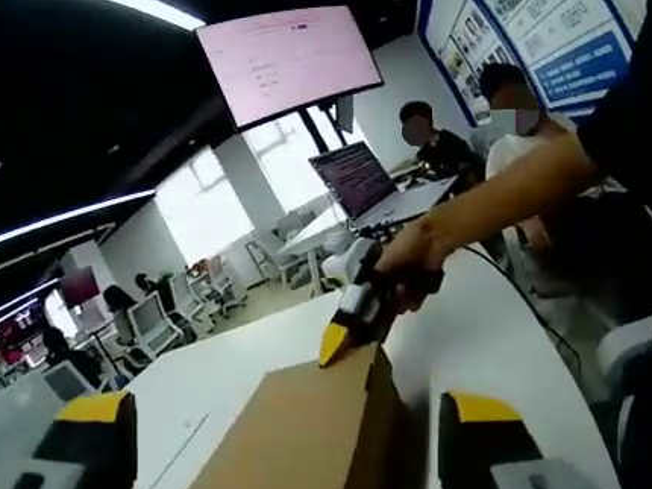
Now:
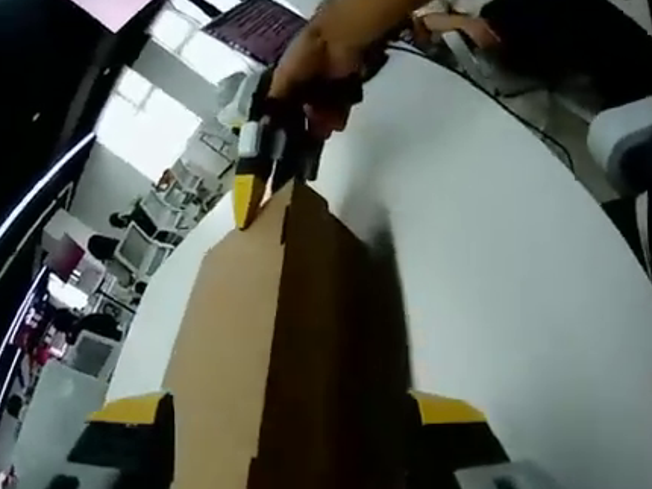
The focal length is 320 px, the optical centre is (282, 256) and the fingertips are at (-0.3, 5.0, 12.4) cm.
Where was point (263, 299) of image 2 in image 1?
[341, 432]
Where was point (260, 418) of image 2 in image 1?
out of view
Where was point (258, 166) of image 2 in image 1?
[352, 321]
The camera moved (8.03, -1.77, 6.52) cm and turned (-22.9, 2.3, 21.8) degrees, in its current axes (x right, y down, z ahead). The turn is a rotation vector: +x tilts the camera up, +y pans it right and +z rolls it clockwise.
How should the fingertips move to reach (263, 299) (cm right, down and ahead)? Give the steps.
Match in image 1: (341, 432)
Lens distortion: too large to triangulate
Estimated depth ≈ 20.0 cm
Right of the camera = (x - centre x) × depth / focal length = (263 - 282) × 20.0 / 320 = -1.2 cm
Down from the camera = (y - centre y) × depth / focal length = (299 - 256) × 20.0 / 320 = 2.7 cm
Offset = (right, down, depth) - fingertips = (-1.2, 2.7, 20.0) - (-0.3, 5.0, 12.4) = (-0.9, -2.3, 7.6) cm
Is that point where the fingertips would close? no
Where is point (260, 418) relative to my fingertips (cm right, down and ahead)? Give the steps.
Match in image 1: out of view, so can't triangulate
Estimated depth ≈ 14.0 cm
Right of the camera ≈ -1.0 cm
Down from the camera ≈ 7.8 cm
Offset = (right, down, depth) - fingertips = (-1.0, 7.8, 14.0) - (-0.3, 5.0, 12.4) = (-0.7, 2.8, 1.6) cm
Is that point where the fingertips would close? no
